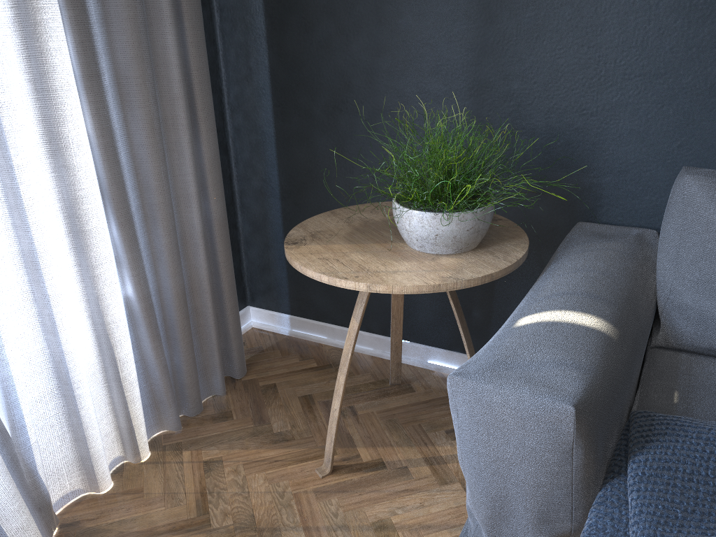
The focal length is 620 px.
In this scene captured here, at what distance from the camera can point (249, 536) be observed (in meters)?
1.46

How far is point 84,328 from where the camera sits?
153 cm

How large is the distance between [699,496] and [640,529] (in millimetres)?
124

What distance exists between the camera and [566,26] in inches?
60.2

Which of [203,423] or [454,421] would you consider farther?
[203,423]

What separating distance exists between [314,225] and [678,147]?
921mm

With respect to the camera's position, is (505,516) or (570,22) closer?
(505,516)

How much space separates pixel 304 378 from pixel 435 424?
49 centimetres

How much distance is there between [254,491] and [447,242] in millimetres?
810

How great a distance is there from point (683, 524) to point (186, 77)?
1.52 m

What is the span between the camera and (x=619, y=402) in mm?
1085

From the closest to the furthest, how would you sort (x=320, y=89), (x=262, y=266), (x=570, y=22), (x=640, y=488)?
(x=640, y=488) < (x=570, y=22) < (x=320, y=89) < (x=262, y=266)

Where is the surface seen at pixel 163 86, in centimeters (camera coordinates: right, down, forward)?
(-50, -49, 159)

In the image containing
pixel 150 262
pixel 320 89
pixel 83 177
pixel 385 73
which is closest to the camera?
pixel 83 177

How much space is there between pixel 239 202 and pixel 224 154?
0.60ft

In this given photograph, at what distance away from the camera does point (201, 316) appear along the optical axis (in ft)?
6.12

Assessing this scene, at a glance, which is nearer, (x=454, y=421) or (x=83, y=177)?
(x=454, y=421)

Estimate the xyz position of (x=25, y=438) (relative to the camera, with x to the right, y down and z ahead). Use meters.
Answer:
(-0.73, 0.35, 1.37)

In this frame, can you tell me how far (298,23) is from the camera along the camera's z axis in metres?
1.86

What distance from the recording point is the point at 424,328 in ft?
6.77

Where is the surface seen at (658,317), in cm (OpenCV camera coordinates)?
(71, 9, 147)

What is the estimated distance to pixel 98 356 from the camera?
5.15 ft

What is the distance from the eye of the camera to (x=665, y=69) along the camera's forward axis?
4.81 feet
